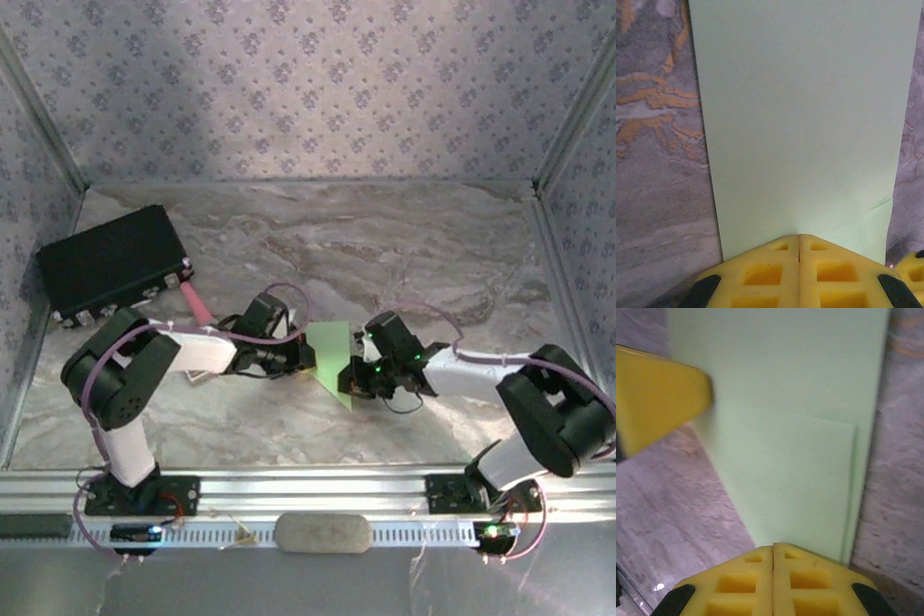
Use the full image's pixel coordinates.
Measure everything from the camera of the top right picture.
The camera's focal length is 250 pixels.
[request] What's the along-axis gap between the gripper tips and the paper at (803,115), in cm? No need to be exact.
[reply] 1 cm
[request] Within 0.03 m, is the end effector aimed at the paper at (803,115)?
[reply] No
